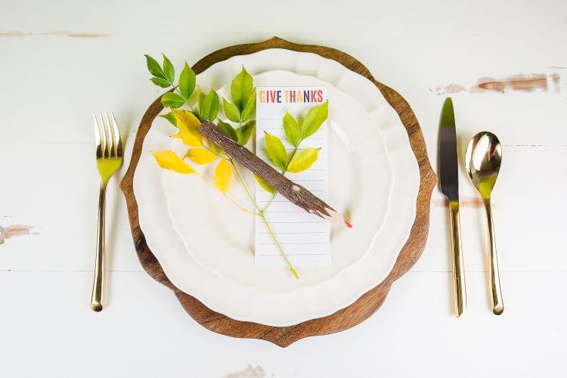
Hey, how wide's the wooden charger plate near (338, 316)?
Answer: Close to 30.8 cm.
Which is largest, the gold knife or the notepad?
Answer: It'd be the gold knife.
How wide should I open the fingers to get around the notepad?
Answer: roughly 7.2 cm
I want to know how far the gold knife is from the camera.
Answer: That's 54.9 cm.
